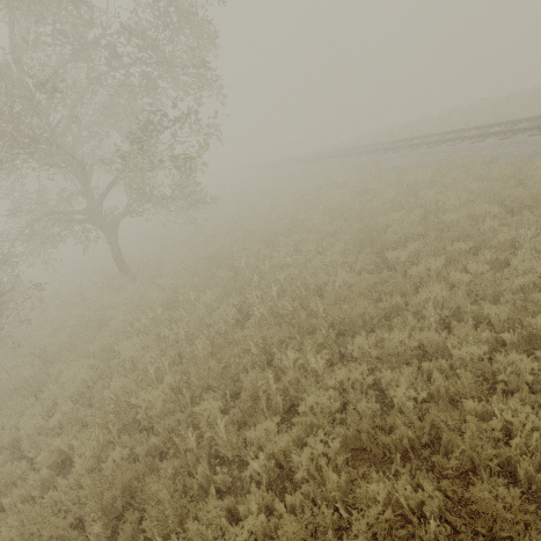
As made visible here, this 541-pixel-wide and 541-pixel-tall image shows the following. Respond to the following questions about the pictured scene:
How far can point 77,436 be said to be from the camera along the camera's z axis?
6.58 m

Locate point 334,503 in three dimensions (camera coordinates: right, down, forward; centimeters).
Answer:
(65, 239, 361)

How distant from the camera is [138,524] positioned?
4.66 metres

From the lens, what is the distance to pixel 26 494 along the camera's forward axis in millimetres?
5573

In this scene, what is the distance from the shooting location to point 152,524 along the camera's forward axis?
13.6 feet

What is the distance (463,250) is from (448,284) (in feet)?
5.48

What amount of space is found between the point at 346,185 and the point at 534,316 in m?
13.5

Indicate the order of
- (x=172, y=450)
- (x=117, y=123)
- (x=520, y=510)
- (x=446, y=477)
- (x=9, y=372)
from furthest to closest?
(x=117, y=123) > (x=9, y=372) > (x=172, y=450) > (x=446, y=477) > (x=520, y=510)

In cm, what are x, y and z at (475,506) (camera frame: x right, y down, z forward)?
(174, 200, 296)

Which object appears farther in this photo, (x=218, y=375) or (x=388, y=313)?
(x=388, y=313)

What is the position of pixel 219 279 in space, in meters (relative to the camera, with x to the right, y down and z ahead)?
(-1.43, 0.30, 10.56)

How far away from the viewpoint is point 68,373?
835 cm

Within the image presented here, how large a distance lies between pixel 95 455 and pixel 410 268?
6.93m

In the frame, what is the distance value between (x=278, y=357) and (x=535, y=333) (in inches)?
146

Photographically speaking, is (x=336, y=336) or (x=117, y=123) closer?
(x=336, y=336)

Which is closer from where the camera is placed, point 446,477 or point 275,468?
point 446,477

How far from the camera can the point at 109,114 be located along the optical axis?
609 inches

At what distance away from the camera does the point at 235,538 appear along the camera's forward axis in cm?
371

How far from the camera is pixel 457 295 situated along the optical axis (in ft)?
19.6

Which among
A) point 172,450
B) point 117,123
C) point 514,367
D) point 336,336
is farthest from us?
point 117,123

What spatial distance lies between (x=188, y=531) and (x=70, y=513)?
6.70 ft

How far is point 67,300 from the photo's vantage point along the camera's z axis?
15670 mm

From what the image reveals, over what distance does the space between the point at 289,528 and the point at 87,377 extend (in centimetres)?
633
